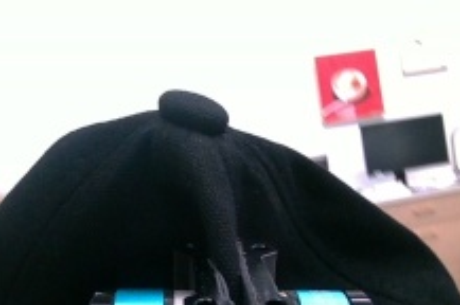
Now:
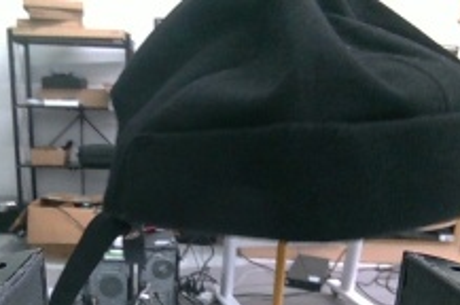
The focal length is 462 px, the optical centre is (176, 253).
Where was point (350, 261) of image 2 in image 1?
out of view
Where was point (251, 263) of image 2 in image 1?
out of view
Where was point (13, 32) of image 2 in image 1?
out of view
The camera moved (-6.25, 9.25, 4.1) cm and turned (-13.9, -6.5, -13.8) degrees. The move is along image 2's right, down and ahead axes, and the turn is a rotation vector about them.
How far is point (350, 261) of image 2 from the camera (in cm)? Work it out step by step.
In image 1: out of view, so can't triangulate
Estimated depth ≈ 209.5 cm
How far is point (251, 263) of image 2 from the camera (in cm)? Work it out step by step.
In image 1: out of view, so can't triangulate
Estimated depth ≈ 257.9 cm
